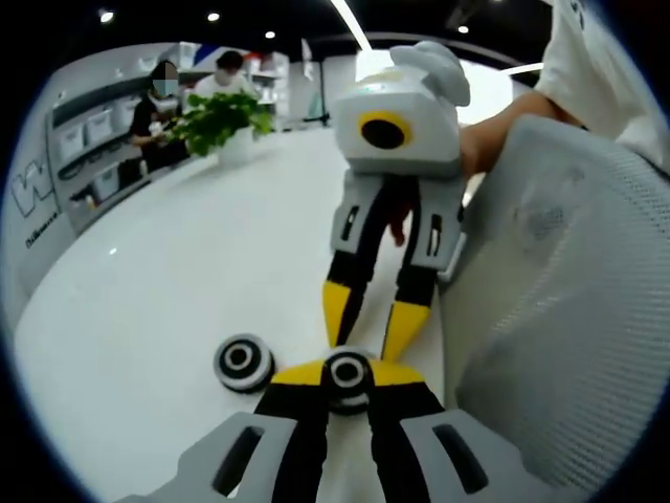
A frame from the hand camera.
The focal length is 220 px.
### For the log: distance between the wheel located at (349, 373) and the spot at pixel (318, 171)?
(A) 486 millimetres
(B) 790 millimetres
A

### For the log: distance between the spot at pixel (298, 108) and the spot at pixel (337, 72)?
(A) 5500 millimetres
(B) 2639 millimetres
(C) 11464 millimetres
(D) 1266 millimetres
D

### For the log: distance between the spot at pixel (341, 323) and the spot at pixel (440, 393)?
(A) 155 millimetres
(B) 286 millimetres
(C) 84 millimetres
C

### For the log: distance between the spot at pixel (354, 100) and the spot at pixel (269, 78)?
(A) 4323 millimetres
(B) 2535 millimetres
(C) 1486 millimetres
A

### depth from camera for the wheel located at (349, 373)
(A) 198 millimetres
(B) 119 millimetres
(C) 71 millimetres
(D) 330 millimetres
B

